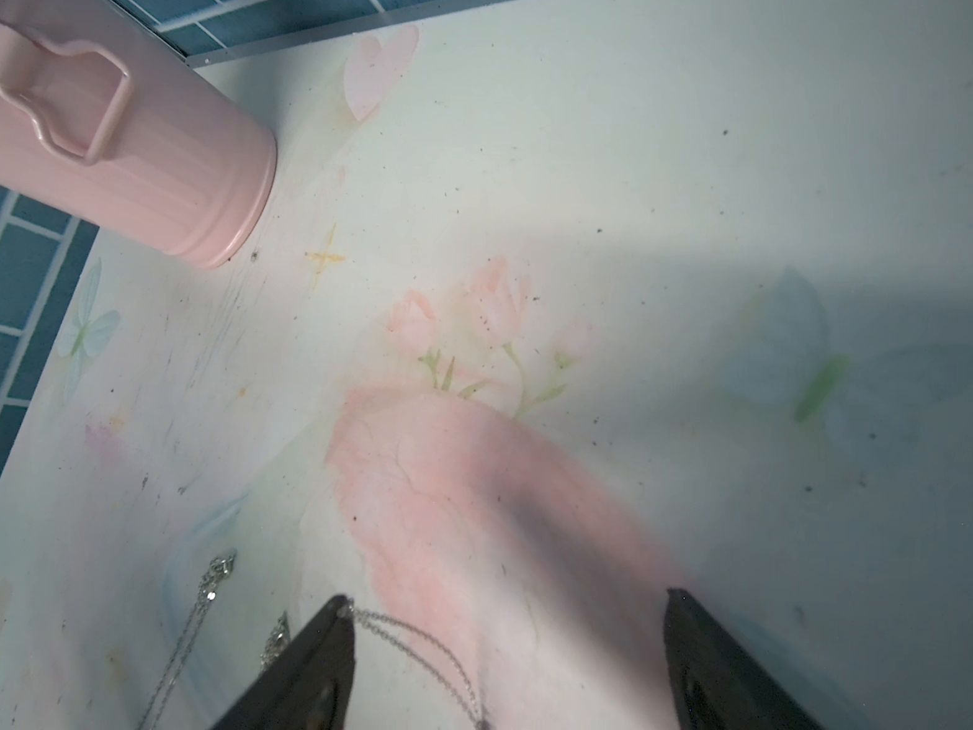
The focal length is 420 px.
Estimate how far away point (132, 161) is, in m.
0.187
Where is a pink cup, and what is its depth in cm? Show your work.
Position in the image: (42, 92)
Edge pixels: (52, 205), (130, 19)
Size in pixels = √((130 - 52)² + (205 - 19)²) = 202 px
True size ≈ 8.4 cm
Depth = focal length · true size / size in pixels = 420 · 8.4 / 202 = 17.5 cm
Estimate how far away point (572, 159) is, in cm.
14.5
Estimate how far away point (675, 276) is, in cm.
11.9
